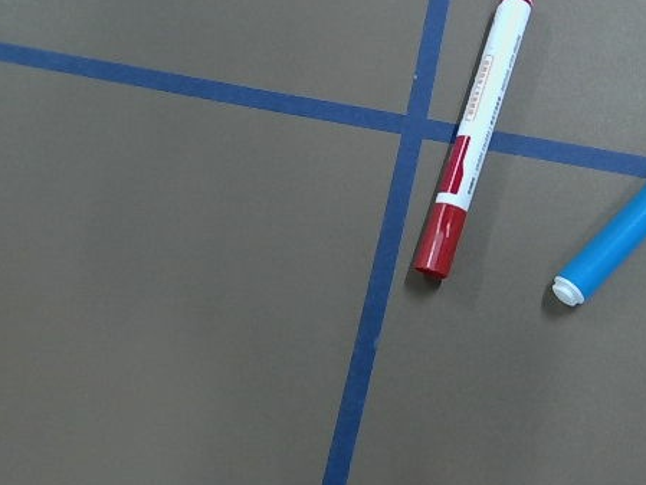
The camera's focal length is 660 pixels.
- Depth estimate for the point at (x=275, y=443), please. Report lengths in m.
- 0.288 metres
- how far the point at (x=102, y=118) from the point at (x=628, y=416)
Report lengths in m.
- 0.277 metres
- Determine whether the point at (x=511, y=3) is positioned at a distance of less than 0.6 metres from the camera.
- Yes
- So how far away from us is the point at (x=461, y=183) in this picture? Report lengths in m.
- 0.288 metres
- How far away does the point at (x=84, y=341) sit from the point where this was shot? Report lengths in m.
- 0.308 metres
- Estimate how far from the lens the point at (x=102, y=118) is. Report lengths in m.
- 0.330 metres
